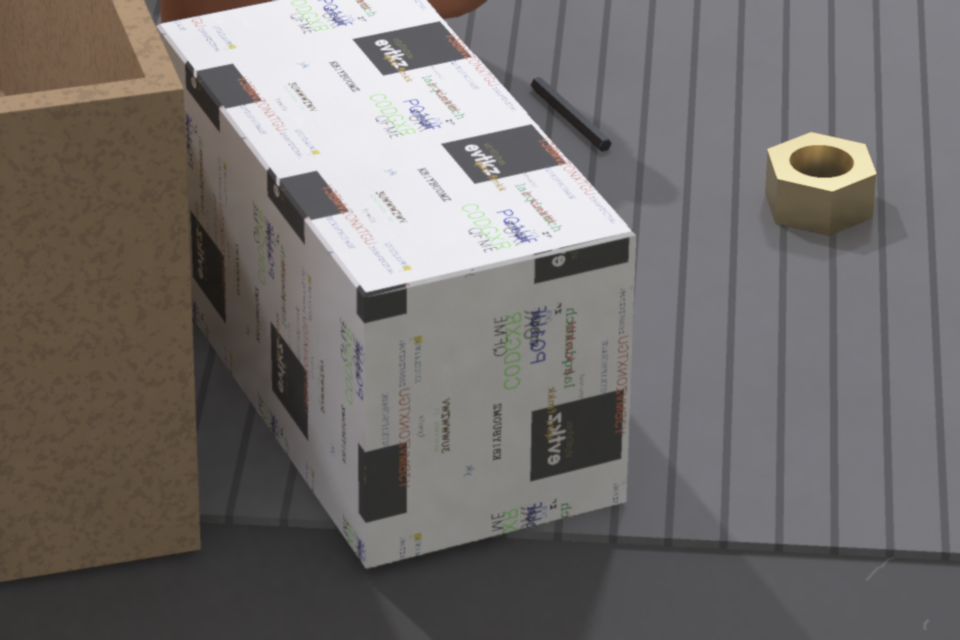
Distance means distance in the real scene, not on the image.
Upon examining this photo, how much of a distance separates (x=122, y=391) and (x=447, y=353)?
2.82 inches

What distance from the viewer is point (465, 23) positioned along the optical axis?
1088 millimetres

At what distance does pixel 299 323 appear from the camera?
88.0cm

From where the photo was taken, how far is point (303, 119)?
0.896 meters

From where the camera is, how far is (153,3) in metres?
1.096

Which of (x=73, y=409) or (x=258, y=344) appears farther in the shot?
(x=258, y=344)

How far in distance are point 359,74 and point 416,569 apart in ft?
0.394

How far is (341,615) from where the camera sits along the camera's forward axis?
0.865m

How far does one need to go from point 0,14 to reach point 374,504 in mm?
230

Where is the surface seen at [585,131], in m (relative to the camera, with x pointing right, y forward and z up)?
(0.028, 1.034, 0.050)

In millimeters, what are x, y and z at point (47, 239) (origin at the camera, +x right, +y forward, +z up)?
(-92, 826, 17)

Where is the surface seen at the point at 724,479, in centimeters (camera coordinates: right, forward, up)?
(5.7, 90.6, -3.7)

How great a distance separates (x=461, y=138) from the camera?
0.889m

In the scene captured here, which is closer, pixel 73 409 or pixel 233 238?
pixel 73 409

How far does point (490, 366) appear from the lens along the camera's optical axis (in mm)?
859

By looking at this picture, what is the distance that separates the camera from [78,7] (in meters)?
0.896

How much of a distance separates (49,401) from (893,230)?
25.4cm

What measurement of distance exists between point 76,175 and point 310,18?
0.433ft

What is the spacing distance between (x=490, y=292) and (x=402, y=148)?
54 mm

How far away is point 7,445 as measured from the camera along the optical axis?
85.1 cm
